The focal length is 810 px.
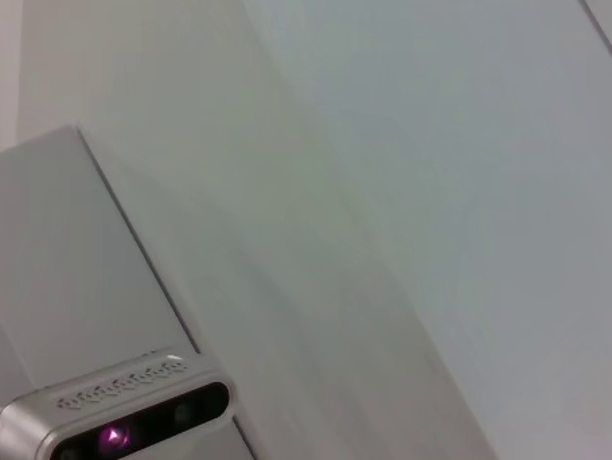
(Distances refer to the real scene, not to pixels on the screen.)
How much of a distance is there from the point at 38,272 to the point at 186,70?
63.2 cm

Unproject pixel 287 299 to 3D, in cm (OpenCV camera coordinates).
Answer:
(-3.0, 11.3, 132.7)

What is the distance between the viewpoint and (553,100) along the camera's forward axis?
0.550 metres

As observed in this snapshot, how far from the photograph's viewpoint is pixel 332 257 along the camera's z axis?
1.157 m

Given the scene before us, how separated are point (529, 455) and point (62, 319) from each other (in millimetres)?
1129

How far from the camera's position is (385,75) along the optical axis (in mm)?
681

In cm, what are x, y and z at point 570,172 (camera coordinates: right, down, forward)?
(18.6, -4.0, 56.6)

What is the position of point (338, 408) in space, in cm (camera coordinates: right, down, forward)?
(5.3, 29.2, 134.6)

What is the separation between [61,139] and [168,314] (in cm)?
42.5

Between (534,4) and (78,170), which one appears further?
(78,170)

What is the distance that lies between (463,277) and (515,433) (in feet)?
0.547

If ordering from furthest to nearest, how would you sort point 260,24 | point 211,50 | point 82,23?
1. point 82,23
2. point 211,50
3. point 260,24

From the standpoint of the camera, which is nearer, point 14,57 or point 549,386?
point 549,386

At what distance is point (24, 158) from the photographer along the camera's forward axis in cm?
168.2

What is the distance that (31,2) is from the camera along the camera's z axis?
1601mm

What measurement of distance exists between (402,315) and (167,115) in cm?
55.1

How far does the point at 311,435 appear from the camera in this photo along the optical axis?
1.471 meters

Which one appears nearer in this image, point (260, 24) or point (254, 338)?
point (260, 24)

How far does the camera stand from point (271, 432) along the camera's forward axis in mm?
1614

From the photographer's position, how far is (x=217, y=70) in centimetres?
116.8

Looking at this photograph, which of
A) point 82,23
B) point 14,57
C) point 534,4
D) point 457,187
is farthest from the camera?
point 14,57

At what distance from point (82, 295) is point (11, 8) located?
60.9 cm

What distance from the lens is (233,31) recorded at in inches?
42.75
